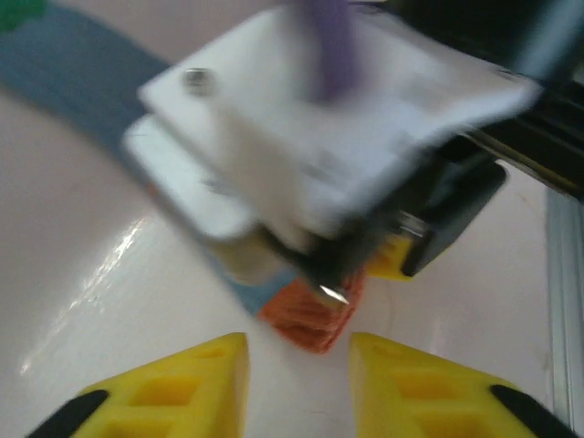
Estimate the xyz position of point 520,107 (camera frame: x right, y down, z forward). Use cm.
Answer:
(5.0, -2.4, 7.7)

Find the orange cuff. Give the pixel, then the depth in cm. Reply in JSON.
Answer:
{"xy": [310, 315], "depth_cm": 13.9}

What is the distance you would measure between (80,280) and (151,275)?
3.0cm

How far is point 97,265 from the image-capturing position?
16.6 centimetres

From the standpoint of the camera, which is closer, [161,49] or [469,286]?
[469,286]

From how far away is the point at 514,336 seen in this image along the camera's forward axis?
175mm

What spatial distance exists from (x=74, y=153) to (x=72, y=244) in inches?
2.31

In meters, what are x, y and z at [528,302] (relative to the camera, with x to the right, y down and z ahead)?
(0.124, 0.044, 0.187)

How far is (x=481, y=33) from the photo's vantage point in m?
0.083

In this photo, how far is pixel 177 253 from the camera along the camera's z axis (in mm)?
175

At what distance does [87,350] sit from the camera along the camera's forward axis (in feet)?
0.477

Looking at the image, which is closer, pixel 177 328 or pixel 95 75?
pixel 177 328

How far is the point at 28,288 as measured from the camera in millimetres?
155

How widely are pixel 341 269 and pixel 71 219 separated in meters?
0.165

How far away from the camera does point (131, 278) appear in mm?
164

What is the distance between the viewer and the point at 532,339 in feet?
0.576

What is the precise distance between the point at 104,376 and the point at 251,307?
0.064 meters

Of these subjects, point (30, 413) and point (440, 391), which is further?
point (30, 413)
